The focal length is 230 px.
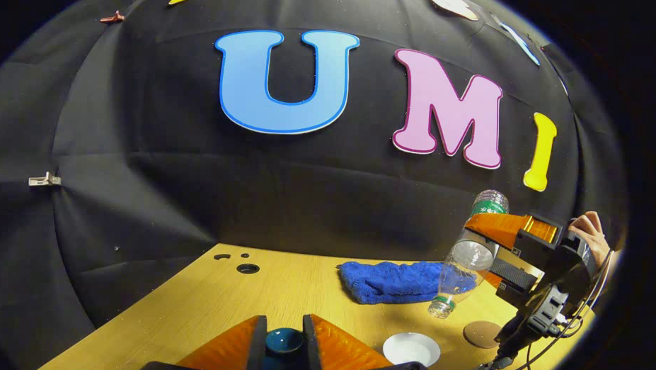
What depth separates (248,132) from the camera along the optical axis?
1.482 feet

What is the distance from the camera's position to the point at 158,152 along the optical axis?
443 mm

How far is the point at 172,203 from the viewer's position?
0.493m

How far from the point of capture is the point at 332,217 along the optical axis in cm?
52.8

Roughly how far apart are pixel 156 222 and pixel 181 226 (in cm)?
7.6

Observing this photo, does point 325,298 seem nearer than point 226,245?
Yes

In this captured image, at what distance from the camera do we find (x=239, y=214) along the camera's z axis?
20.72 inches

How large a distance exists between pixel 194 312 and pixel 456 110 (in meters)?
0.694

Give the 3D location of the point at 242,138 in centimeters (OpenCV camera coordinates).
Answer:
(-17.9, -11.8, 45.5)

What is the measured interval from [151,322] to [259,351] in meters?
0.271

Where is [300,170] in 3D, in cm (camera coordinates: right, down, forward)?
(-5.9, -3.6, 48.5)

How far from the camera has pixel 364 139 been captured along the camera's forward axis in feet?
1.548

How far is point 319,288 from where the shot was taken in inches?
16.42

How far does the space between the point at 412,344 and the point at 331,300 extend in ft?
0.650

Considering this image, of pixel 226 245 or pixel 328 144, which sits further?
pixel 226 245

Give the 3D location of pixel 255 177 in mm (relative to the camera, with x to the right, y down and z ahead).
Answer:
(-160, -21, 488)

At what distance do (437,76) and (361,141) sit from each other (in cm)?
27.8

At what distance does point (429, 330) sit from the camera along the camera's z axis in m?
0.278

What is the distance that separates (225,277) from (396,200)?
0.426 meters

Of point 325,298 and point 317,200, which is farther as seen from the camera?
point 317,200

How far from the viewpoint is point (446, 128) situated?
0.462 metres
